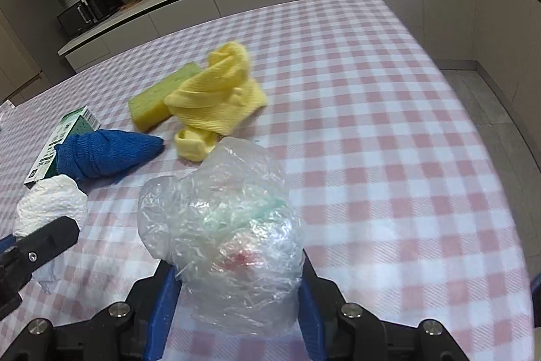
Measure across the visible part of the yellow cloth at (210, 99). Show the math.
Actual span ≈ 5.7 cm
Opposite edges: (191, 77), (235, 127)
Span in the image = √((235 − 191)² + (127 − 77)²) = 67 px
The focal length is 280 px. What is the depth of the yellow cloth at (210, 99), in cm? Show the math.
Depth = focal length × actual span ÷ span in the image = 280 × 5.7 ÷ 67 = 23.8 cm
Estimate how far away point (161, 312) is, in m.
0.077
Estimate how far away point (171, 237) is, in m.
0.097
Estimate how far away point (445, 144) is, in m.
0.167
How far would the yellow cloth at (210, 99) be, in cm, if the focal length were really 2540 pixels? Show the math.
Depth = focal length × actual span ÷ span in the image = 2540 × 5.7 ÷ 67 = 216.1 cm
